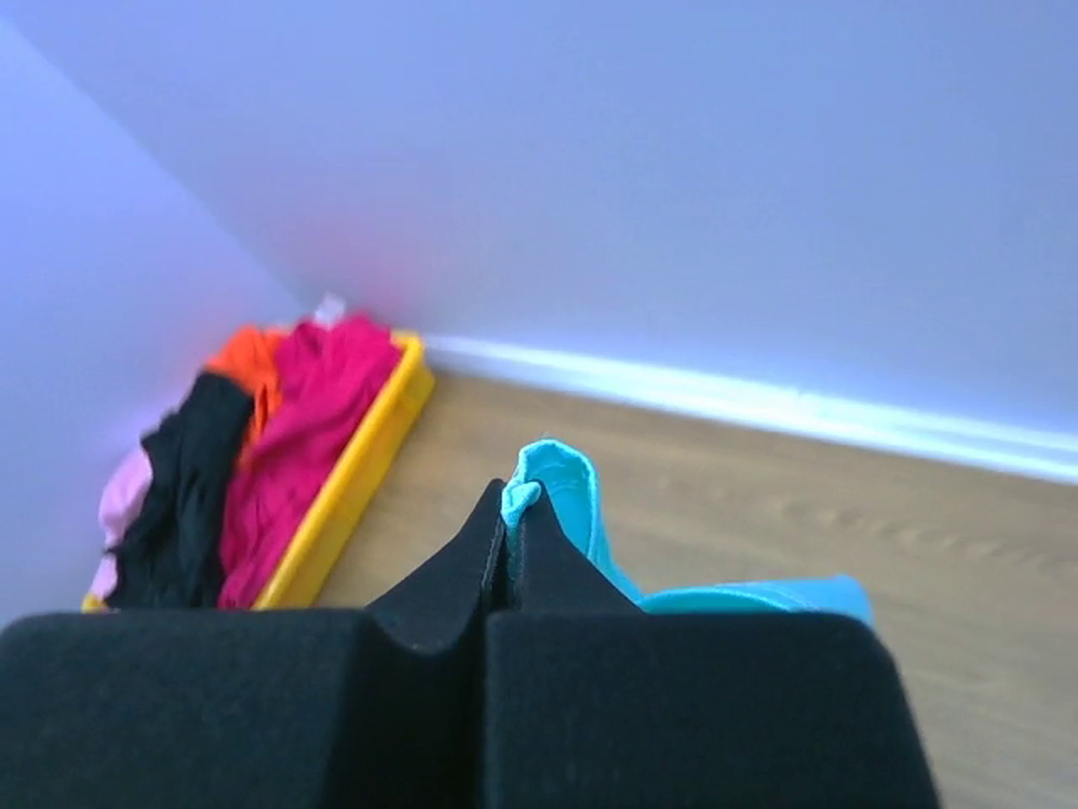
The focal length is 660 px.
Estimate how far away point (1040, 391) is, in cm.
40.7
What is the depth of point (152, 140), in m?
0.667
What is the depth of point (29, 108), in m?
0.605
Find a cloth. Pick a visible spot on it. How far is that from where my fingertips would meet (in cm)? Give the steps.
Where the fingertips would meet: at (516, 495), depth ≈ 14.9 cm
Cloth: at (334, 369), depth ≈ 69.5 cm
Ahead = object depth - fingertip depth = 69.5 - 14.9 = 54.6 cm
Right of the fingertips ≈ -21.4 cm
Down from the fingertips ≈ -6.0 cm
Distance = √(ahead² + right² + down²) = √(54.6² + (-21.4)² + (-6.0)²) = 59.0 cm
